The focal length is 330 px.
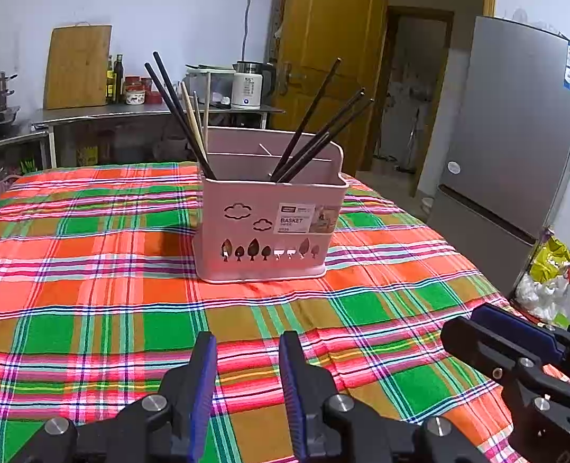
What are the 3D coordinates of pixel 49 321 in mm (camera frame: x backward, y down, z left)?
(-224, 77, 207)

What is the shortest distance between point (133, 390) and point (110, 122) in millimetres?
1583

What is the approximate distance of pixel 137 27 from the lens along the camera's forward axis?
133.8 centimetres

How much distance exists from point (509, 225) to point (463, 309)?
950mm

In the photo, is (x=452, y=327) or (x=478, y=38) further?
(x=478, y=38)

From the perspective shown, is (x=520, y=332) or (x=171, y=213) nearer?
(x=520, y=332)

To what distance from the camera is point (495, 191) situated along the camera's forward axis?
1.062 m

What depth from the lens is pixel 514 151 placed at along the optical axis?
966 mm

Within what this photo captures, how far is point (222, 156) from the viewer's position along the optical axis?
315mm

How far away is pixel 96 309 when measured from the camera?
0.252 meters

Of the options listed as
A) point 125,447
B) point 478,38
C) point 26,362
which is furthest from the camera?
point 478,38

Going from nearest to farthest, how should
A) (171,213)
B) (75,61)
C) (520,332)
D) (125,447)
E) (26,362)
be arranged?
(125,447), (520,332), (26,362), (171,213), (75,61)

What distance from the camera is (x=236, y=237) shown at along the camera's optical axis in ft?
1.035

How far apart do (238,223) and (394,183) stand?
3385mm

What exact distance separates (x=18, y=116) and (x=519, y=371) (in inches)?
70.48

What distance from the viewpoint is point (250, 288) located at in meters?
0.329

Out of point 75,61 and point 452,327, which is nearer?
point 452,327

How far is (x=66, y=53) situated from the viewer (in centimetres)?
115.7

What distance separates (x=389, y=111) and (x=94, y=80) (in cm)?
329.7

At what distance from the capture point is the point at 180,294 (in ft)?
0.977

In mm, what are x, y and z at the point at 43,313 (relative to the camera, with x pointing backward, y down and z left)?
(-228, 72, 218)

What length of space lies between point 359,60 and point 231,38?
832 mm

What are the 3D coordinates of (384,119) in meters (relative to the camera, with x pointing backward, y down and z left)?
(-3.632, -1.349, -1.214)
